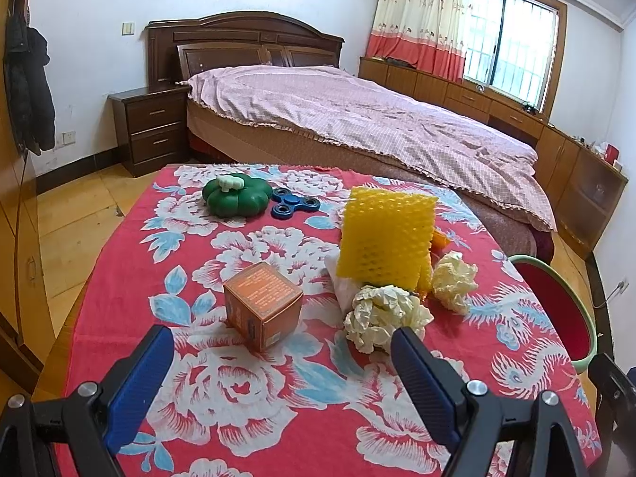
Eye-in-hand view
If you measured the green pumpkin toy near (230,194) with a tape, what would you get along its longest side? I need it in cm. Number only. 9.1
For this image, determine the depth of the orange box near (262,301). I need it in cm. Number only. 21.1
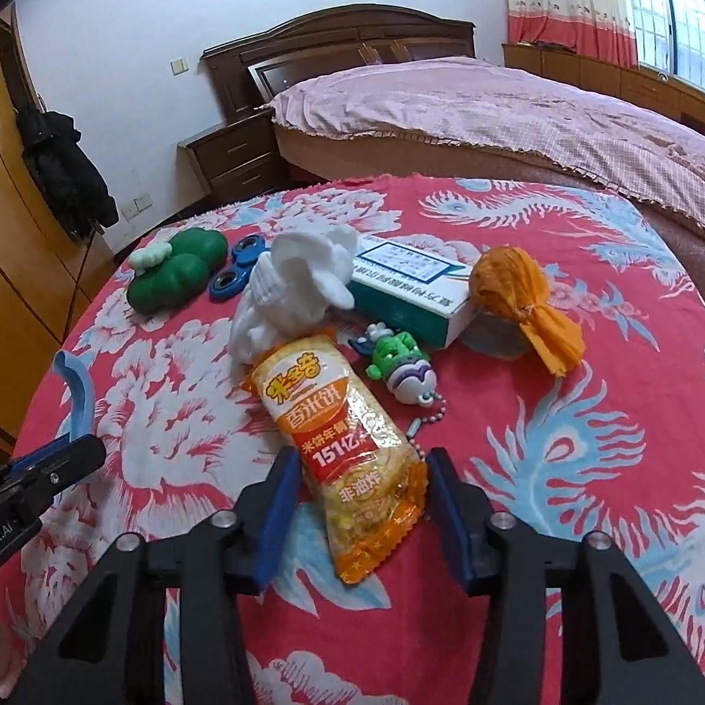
For this image, determine the depth of the snack packet near (367,476). I need it in cm. Number only. 11.0
